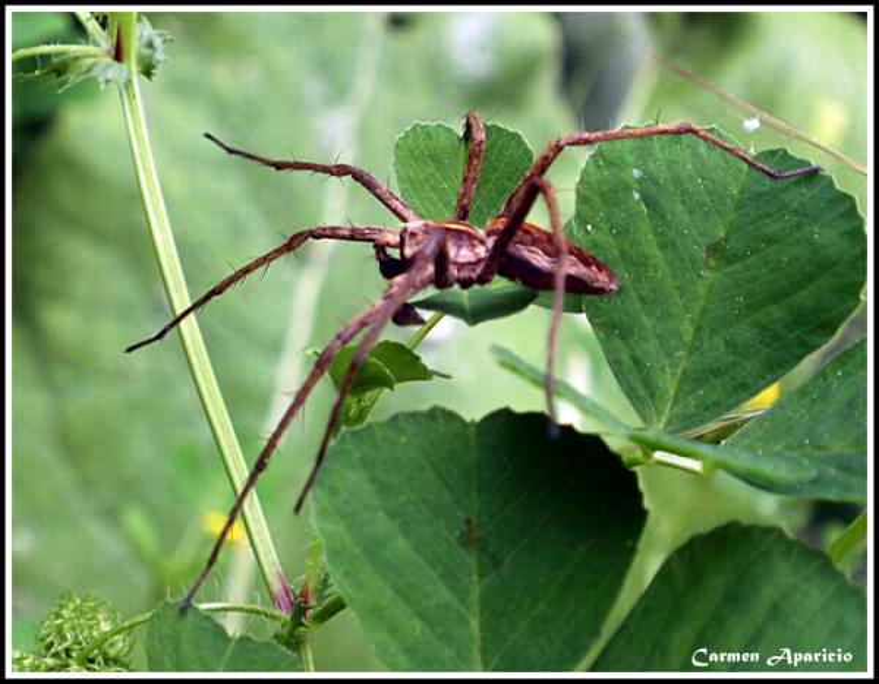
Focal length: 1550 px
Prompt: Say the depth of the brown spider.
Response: 8.6 centimetres, roughly.

